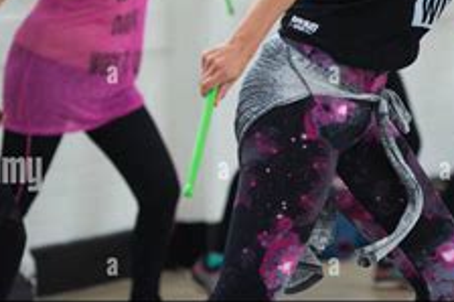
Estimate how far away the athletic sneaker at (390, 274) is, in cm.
834.6
